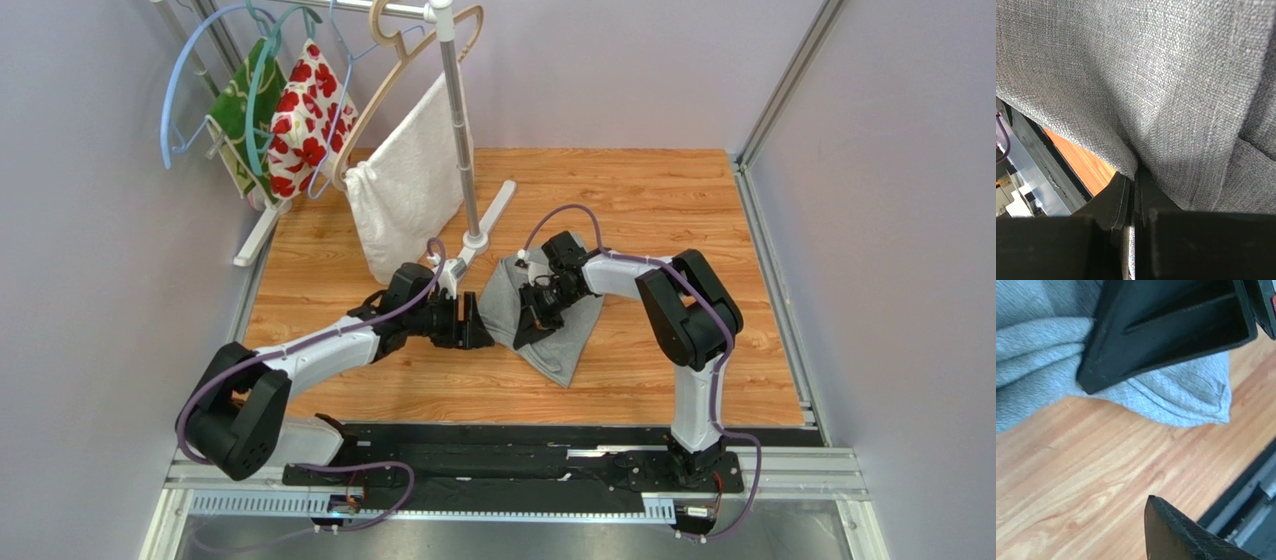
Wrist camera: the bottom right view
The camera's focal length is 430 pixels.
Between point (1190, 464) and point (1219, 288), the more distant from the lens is point (1190, 464).
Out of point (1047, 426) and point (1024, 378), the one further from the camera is point (1047, 426).
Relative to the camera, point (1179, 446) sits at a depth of 296 mm.
